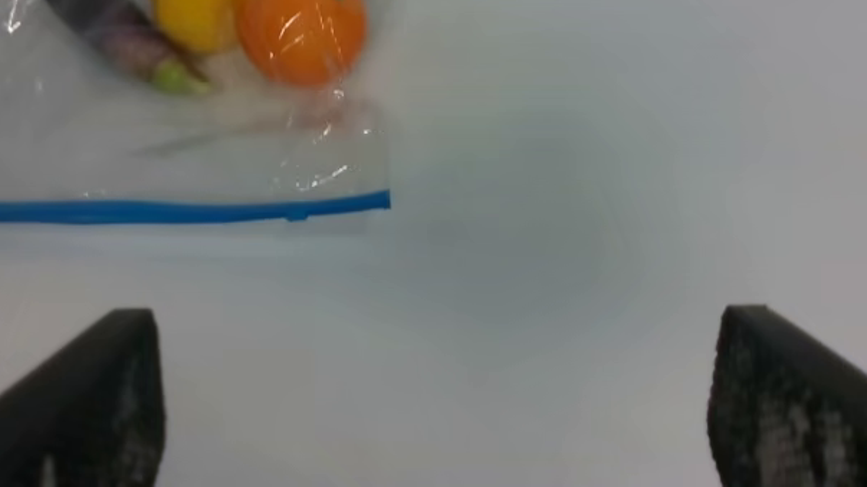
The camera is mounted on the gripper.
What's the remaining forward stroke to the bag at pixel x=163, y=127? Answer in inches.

15.3

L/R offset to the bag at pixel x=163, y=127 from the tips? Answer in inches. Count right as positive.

-5.8

